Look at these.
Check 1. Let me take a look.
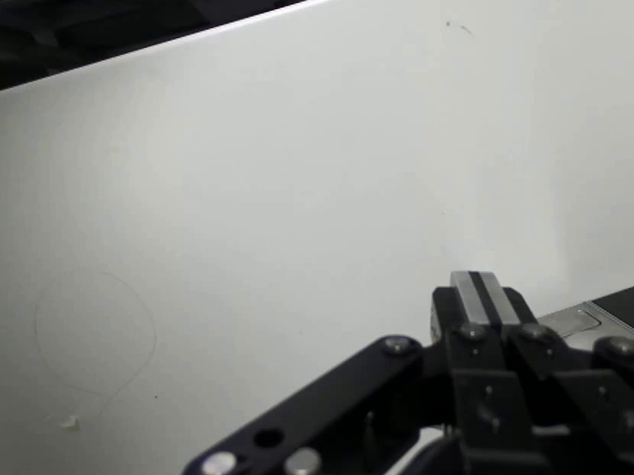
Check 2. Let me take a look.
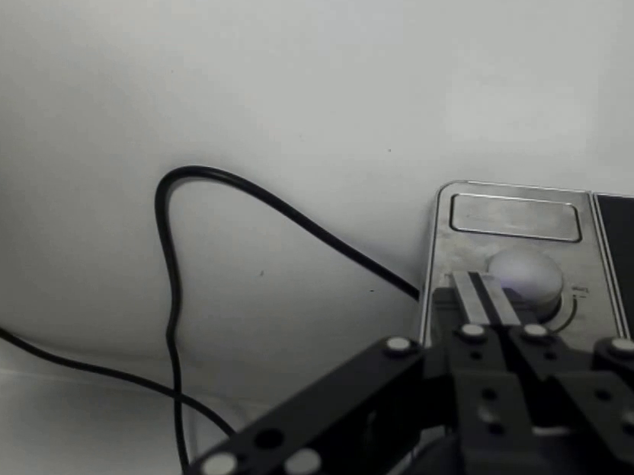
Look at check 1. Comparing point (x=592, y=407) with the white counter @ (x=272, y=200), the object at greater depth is the white counter @ (x=272, y=200).
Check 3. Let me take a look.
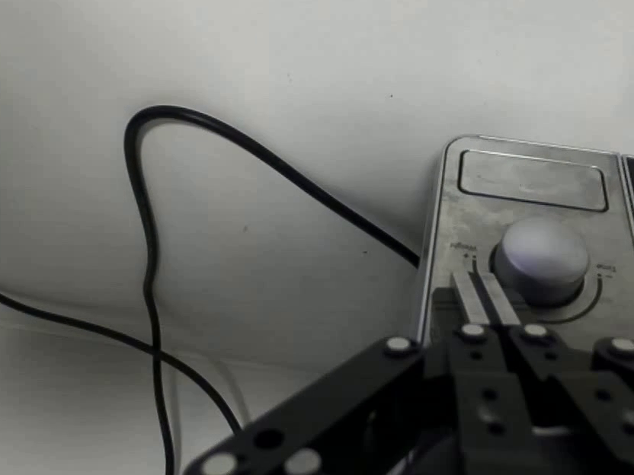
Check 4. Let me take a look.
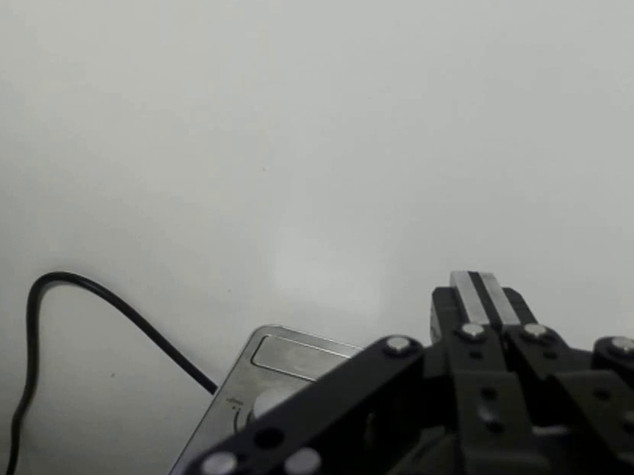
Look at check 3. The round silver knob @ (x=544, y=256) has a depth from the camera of 17 centimetres.
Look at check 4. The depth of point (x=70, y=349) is 43 centimetres.
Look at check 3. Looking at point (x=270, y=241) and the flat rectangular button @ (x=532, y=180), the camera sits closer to the flat rectangular button @ (x=532, y=180).
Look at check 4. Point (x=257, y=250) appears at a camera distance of 34 centimetres.
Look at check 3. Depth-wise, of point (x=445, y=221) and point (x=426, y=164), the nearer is point (x=445, y=221).
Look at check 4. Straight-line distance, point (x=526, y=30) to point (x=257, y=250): 20 centimetres.
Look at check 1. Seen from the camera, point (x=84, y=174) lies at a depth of 37 centimetres.
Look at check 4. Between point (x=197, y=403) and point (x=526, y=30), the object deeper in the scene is point (x=197, y=403).
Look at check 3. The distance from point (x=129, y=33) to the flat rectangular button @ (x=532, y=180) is 20 centimetres.
